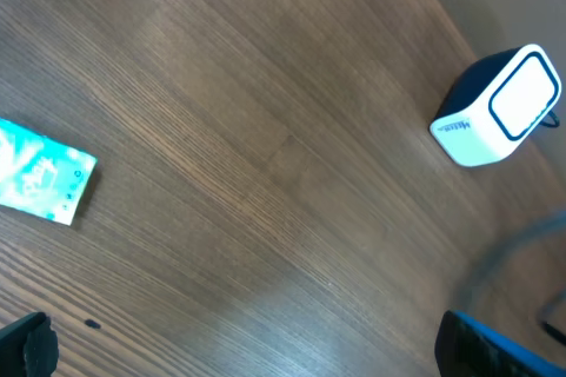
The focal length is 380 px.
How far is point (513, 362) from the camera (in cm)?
6.9
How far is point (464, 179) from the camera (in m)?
0.50
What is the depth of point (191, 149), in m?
0.34
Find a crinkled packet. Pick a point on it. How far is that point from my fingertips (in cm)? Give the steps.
Where the fingertips would meet: pixel (243, 333), depth ≈ 9.5 cm
Crinkled packet: pixel (25, 172), depth ≈ 25.1 cm
Forward = object depth - fingertip depth = 25.1 - 9.5 = 15.6 cm
Right of the fingertips ≈ -14.6 cm
Down from the fingertips ≈ -5.0 cm
Distance = √(forward² + right² + down²) = √(15.6² + (-14.6)² + (-5.0)²) = 21.9 cm
